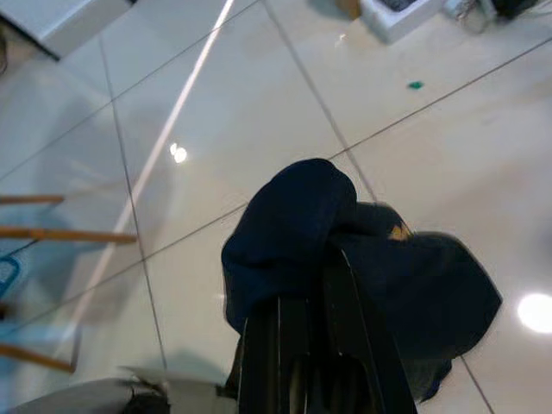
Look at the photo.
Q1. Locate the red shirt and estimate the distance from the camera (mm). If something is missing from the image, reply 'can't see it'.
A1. can't see it

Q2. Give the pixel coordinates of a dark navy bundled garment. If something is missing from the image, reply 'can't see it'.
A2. (302,234)

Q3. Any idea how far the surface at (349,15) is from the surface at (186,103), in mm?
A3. 479 millimetres

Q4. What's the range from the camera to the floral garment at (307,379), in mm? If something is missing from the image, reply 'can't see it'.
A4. can't see it

